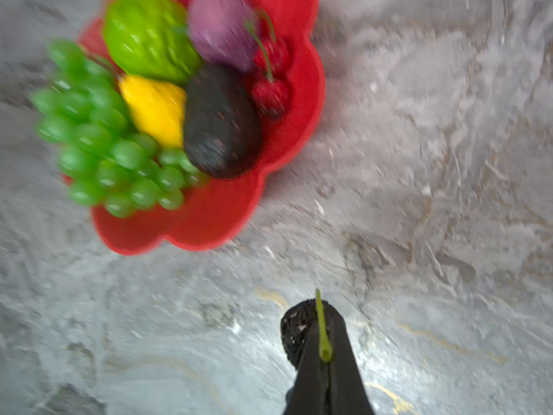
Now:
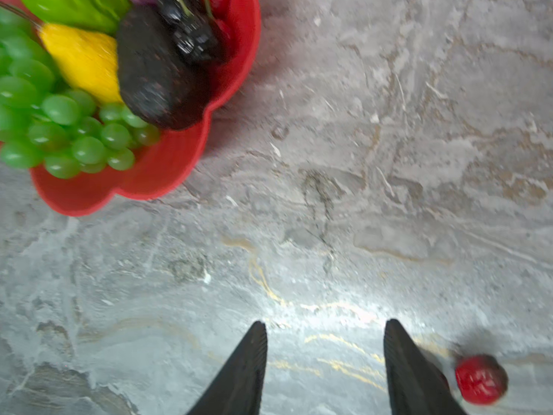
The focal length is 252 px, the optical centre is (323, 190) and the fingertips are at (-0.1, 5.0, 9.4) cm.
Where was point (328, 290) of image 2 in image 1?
[362, 366]
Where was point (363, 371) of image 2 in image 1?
out of view
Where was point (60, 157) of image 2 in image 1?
[119, 197]
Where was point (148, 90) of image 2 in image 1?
[208, 145]
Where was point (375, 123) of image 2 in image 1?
[427, 195]
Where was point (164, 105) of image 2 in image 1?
[222, 161]
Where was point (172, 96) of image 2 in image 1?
[230, 152]
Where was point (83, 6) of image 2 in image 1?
[160, 60]
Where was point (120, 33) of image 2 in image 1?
[189, 88]
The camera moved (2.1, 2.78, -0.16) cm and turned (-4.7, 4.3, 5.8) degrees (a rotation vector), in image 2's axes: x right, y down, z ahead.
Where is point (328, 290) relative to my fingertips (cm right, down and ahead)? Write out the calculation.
Match in image 1: (362, 366)
Lens distortion: small, but non-square pixels can throw off triangulation
Estimated depth ≈ 18.9 cm
Right of the camera ≈ 0.4 cm
Down from the camera ≈ 7.1 cm
From the fingertips = (right, down, depth) - fingertips = (0.4, 7.1, 18.9) - (-0.1, 5.0, 9.4) = (0.5, 2.1, 9.5) cm
Would the fingertips close on that exact spot? no
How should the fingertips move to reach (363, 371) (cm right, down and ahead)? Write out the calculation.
Match in image 1: out of view, so can't triangulate
Estimated depth ≈ 18.3 cm
Right of the camera ≈ 2.9 cm
Down from the camera ≈ 12.3 cm
From the fingertips = (right, down, depth) - fingertips = (2.9, 12.3, 18.3) - (-0.1, 5.0, 9.4) = (3.0, 7.3, 8.9) cm
Would the fingertips close on that exact spot? no
